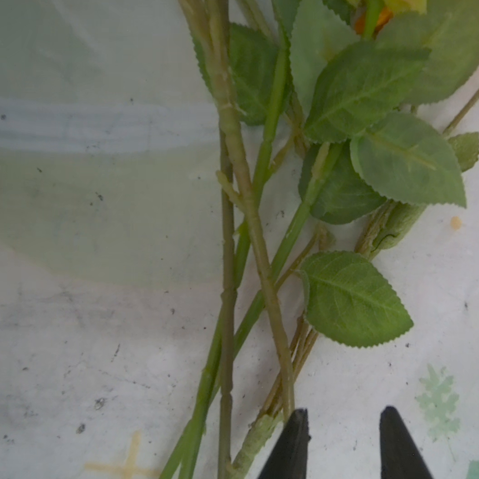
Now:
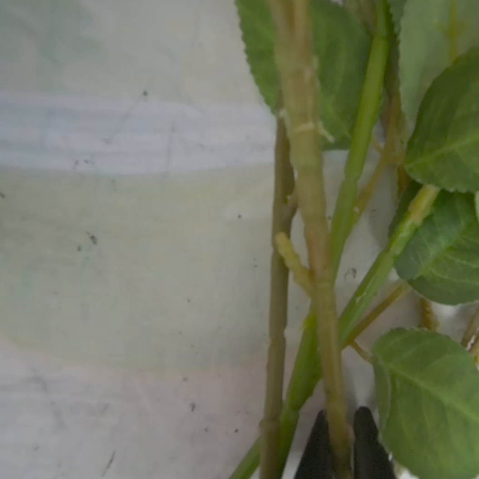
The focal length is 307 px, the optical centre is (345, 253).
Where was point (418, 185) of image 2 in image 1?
[315, 149]
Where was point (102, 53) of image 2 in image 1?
[102, 75]
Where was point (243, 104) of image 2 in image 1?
[198, 102]
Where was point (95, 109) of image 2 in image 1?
[99, 111]
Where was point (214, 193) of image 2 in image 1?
[181, 163]
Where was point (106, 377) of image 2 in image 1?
[112, 291]
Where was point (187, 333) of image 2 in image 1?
[167, 259]
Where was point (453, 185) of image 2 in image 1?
[327, 139]
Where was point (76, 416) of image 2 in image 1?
[92, 319]
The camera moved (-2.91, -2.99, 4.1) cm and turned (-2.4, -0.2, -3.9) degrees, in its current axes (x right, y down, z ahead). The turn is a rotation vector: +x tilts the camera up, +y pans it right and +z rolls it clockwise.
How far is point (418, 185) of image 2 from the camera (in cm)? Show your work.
Same point in image 1: (315, 149)
Lens distortion: small, but non-square pixels can throw off triangulation
Depth by eye ~ 8.6 cm
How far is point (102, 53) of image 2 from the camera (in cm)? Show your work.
Same point in image 1: (102, 75)
Lens distortion: small, but non-square pixels can throw off triangulation
Depth by eye ~ 8.2 cm
